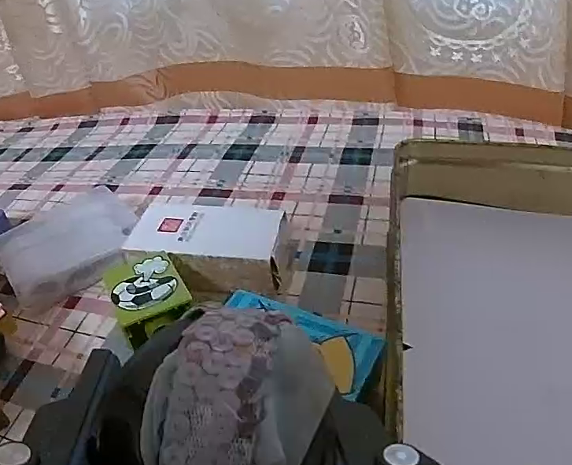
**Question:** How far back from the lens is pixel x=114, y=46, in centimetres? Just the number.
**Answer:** 40.2

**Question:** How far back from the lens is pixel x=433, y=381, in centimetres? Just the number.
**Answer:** 17.8

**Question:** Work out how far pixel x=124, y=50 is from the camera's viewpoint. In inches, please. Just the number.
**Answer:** 16.0

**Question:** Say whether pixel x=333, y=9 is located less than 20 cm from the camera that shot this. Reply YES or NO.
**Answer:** NO

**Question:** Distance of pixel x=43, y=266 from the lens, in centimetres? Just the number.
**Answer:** 23.3

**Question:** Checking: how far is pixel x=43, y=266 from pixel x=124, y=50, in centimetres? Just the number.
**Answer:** 25.7

